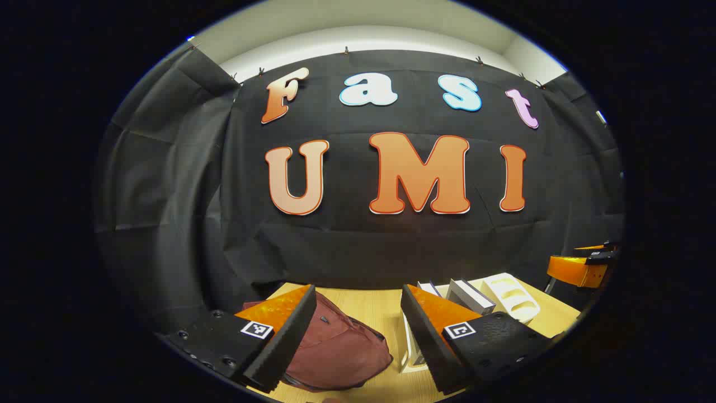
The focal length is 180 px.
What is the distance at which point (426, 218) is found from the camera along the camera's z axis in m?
0.591

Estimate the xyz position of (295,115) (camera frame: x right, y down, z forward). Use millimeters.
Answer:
(-253, -428, 622)

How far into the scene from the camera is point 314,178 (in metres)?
0.638

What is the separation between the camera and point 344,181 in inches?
24.60

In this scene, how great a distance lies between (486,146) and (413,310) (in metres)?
0.663

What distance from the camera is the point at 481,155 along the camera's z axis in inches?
19.65

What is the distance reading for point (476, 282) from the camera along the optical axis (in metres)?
0.414

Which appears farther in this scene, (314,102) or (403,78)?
(314,102)

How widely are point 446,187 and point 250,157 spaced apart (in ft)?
2.604

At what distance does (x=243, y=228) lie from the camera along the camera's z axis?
0.672m

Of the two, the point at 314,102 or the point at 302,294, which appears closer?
the point at 302,294

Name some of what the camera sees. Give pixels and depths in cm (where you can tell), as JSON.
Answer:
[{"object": "dark red schoolbag", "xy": [341, 350]}, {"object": "wooden table", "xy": [385, 313], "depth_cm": 52.8}]

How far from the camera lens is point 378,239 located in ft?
2.117

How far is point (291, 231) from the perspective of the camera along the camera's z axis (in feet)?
2.234

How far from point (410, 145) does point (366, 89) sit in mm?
314

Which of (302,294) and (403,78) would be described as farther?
(403,78)

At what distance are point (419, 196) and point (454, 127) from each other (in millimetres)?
312

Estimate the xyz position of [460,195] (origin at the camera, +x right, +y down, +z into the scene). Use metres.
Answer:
(0.355, -0.043, 0.538)
